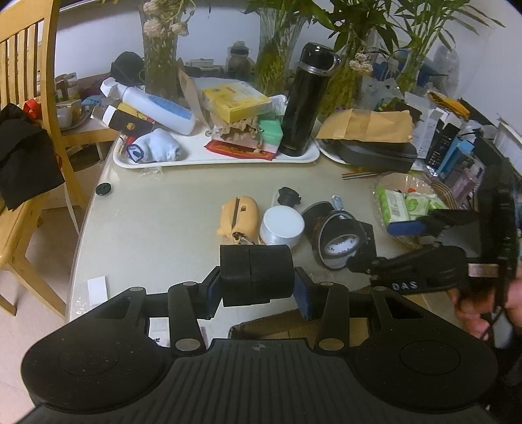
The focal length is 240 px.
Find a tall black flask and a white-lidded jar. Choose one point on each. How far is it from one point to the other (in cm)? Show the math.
Tall black flask: pixel (319, 62), depth ~ 34.6 cm
White-lidded jar: pixel (283, 224), depth ~ 30.0 cm
Gap in the image plane ~ 28.5 cm
Depth gap = 34.6 - 30.0 = 4.6 cm
Straight-line distance = sqrt(gap in the image plane**2 + depth gap**2) = sqrt(28.5**2 + 4.6**2) = 28.9 cm
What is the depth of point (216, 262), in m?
0.32
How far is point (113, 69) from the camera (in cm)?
58.1
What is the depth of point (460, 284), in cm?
13.8
